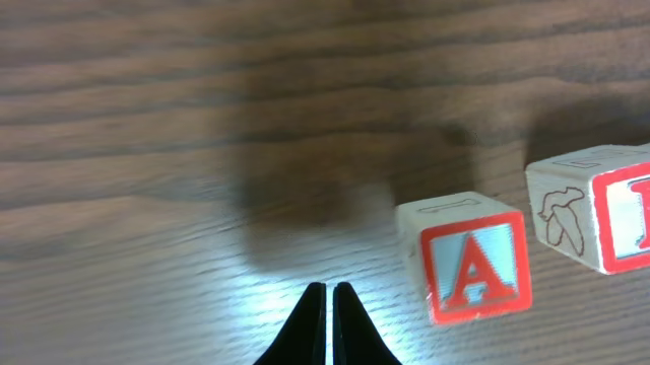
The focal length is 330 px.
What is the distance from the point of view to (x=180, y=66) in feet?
0.368

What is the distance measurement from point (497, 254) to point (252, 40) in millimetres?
102

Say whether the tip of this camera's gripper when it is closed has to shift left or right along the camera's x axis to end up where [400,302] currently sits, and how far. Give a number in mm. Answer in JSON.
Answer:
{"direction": "right", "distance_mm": 29}

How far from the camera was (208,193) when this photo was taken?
11.9 centimetres

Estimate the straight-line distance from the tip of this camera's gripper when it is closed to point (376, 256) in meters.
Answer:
0.034

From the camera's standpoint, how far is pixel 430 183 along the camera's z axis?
0.390 feet

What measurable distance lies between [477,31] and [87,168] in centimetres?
14.5

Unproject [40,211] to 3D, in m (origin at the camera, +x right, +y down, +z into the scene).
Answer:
(-0.105, 0.010, 0.119)

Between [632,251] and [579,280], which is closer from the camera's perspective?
[632,251]

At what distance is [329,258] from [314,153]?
39 mm

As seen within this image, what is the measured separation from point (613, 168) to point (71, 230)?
0.581 ft

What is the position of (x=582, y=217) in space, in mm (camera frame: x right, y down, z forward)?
(74, 10, 95)

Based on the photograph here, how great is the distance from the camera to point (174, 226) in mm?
121

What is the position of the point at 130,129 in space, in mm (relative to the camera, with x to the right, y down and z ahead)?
(-69, -19, 115)

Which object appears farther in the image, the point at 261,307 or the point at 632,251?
the point at 261,307

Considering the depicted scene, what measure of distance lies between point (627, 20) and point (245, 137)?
0.137 m

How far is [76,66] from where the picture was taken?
0.112m

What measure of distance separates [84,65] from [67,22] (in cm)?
1.4

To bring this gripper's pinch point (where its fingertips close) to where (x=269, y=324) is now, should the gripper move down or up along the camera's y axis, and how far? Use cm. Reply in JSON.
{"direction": "down", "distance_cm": 2.1}

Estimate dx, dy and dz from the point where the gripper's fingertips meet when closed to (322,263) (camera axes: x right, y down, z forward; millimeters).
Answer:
(-1, -4, 28)

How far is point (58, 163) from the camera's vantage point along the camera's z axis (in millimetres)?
117

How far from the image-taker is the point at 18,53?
111 millimetres

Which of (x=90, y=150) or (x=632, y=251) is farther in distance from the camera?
(x=90, y=150)

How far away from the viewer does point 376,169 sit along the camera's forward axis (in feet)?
0.387

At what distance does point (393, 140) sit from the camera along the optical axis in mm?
117
